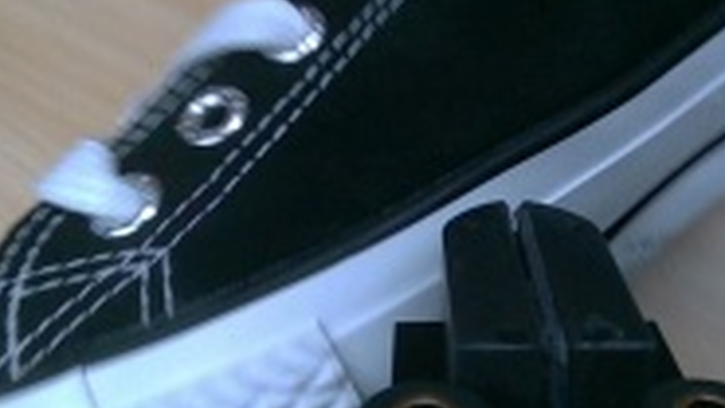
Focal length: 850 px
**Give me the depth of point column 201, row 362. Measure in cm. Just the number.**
11.7

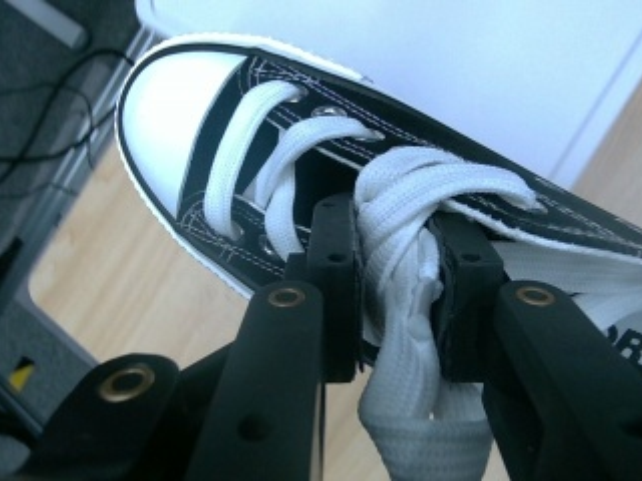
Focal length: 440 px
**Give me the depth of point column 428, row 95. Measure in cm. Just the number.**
21.0

